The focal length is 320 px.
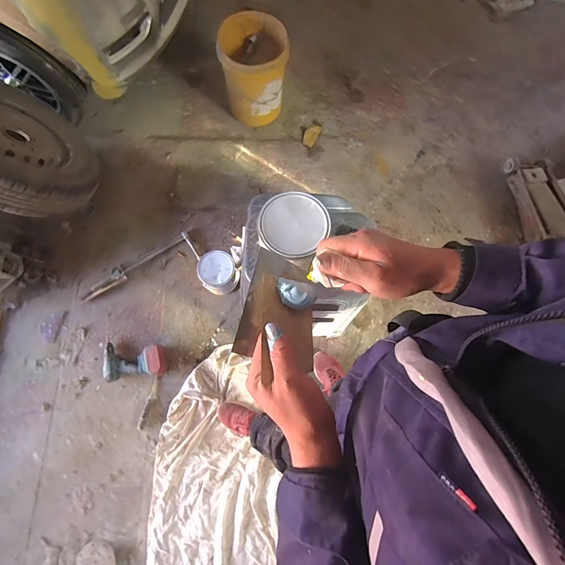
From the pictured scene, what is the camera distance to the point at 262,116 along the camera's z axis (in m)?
1.654

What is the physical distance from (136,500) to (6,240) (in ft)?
3.961

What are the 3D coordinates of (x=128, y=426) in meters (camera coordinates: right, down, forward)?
(-0.629, 0.588, 1.315)

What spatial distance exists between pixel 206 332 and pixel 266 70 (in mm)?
1172

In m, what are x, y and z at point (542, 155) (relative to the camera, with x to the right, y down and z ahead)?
(1.305, -0.635, 1.645)

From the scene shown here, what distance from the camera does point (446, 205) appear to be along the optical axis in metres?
1.592

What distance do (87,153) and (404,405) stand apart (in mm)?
1726

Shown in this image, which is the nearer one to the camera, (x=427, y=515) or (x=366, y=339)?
(x=427, y=515)

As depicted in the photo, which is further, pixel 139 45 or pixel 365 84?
pixel 365 84

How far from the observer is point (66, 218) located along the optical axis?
1513 millimetres

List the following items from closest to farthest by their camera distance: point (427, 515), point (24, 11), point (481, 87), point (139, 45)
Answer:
point (427, 515) < point (24, 11) < point (139, 45) < point (481, 87)

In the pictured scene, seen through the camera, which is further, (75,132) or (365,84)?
(365,84)

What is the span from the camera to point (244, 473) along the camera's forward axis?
1.282m

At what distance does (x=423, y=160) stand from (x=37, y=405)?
2.085 metres

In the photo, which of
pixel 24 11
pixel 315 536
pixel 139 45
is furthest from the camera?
pixel 139 45

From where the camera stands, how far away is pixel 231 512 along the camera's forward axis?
124.6cm

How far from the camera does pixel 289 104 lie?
1.753 metres

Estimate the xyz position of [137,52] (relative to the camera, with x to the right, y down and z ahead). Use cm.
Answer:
(-63.2, -100.1, 141.2)

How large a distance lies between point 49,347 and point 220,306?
2.435ft

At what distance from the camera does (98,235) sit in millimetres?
1547

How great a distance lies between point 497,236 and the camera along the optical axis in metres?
1.575

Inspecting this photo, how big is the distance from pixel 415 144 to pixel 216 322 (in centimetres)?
134.7

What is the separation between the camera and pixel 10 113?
1.304 metres
